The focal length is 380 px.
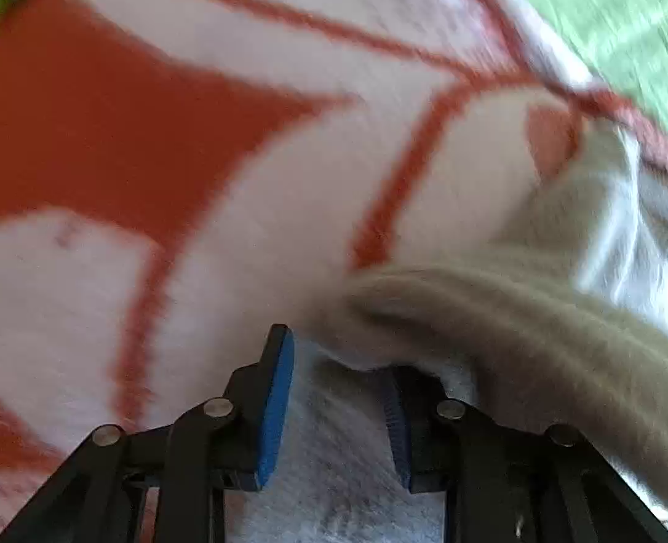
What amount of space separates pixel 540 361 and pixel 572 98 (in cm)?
22.7

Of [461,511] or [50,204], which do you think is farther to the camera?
[50,204]

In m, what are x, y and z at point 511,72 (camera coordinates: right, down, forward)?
(0.113, -0.124, 0.197)

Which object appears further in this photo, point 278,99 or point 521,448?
point 278,99

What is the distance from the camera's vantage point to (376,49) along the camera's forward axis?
0.17 meters

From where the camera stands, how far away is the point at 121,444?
0.225 feet

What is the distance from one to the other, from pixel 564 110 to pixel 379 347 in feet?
0.70

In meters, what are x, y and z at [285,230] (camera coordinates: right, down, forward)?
(-0.018, -0.015, 0.138)

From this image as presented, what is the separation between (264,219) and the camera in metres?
0.14

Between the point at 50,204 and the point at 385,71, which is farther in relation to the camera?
the point at 385,71

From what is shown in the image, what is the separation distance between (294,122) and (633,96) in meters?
0.26

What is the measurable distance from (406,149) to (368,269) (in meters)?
0.06

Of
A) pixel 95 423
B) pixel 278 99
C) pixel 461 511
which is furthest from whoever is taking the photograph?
pixel 278 99

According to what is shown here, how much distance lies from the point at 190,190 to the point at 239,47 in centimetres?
8.1

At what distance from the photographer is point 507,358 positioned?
9.1 centimetres

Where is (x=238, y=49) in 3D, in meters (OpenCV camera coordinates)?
(-0.046, -0.105, 0.154)

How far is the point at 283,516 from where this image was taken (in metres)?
0.11

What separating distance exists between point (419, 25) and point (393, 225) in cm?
13.6

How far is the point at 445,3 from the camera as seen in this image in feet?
0.65

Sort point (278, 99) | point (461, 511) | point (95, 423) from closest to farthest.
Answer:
1. point (461, 511)
2. point (95, 423)
3. point (278, 99)

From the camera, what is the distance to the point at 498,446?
67 mm

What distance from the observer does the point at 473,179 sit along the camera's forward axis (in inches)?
6.48

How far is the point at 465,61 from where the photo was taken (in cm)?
18.7
